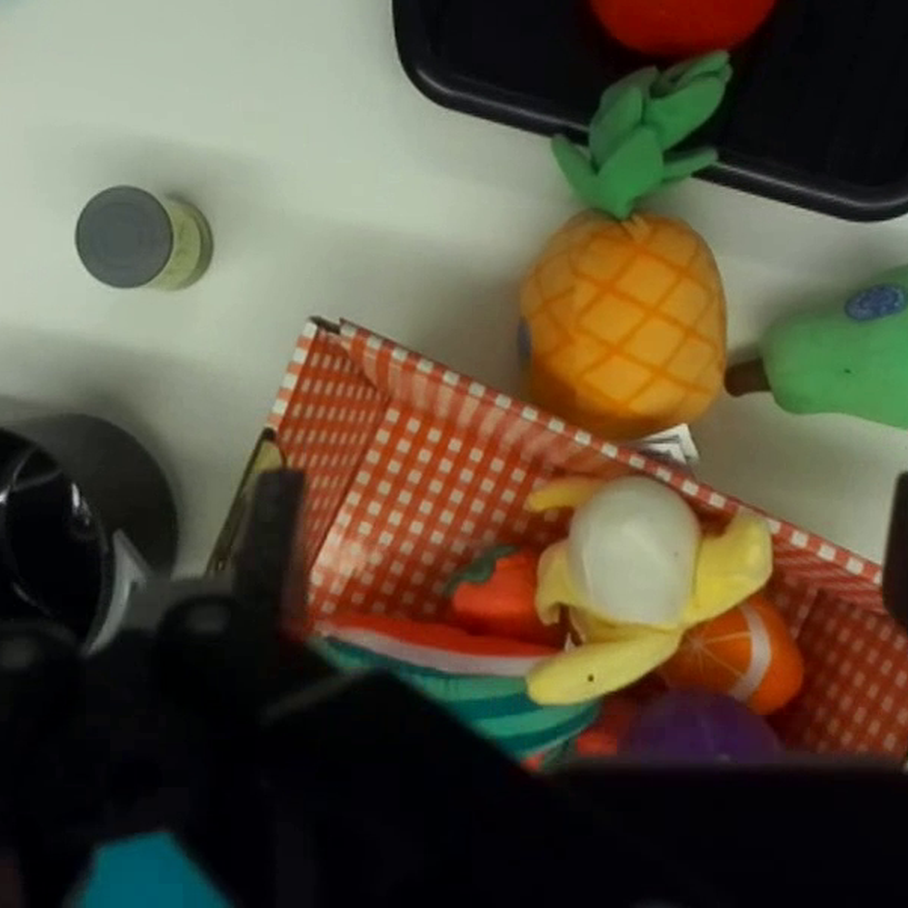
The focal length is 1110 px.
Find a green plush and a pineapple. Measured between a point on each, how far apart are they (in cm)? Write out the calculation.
Green plush: at (875, 359), depth ≈ 43.0 cm
Pineapple: at (620, 284), depth ≈ 41.8 cm
Gap across the image ≈ 10.6 cm
Depth gap = 43.0 - 41.8 = 1.2 cm
Distance = √(gap across the image² + depth gap²) = √(10.6² + 1.2²) = 10.7 cm
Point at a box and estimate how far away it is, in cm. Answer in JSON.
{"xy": [426, 453], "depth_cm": 50.3}
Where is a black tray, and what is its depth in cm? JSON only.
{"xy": [881, 58], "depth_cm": 46.7}
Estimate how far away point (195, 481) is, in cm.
52.8
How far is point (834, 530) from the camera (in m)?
0.489
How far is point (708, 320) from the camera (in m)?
0.426
